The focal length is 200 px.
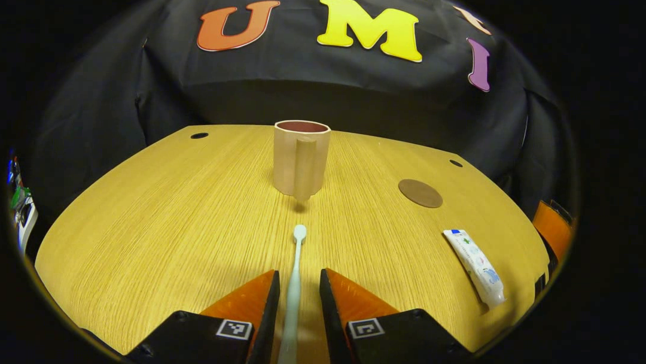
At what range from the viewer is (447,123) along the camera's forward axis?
0.561 metres

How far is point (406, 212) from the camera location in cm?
25.1

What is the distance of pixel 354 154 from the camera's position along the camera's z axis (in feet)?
1.351

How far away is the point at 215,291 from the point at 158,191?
0.199 metres

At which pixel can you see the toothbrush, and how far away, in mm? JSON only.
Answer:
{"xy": [292, 303], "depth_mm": 115}

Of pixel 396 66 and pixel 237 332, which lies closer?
pixel 237 332

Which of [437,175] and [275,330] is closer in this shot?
[275,330]

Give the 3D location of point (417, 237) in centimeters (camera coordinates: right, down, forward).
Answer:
(11.9, 7.5, 20.8)

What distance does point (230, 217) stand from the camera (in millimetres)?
194

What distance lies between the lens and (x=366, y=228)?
212 millimetres

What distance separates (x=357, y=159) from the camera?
391 mm

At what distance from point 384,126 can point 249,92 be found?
17.05 inches

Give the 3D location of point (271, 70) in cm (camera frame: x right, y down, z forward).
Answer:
(-13.7, -37.5, 46.0)

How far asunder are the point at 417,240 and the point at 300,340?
179 mm

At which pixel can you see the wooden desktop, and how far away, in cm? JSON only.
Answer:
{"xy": [160, 215], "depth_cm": 16.7}

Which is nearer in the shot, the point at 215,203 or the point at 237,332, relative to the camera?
the point at 237,332

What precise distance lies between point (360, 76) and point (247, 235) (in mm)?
547

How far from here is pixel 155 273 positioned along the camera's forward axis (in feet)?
0.341

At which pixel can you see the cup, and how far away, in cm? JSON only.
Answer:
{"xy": [300, 158], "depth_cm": 19.4}

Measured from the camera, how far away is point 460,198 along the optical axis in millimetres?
315
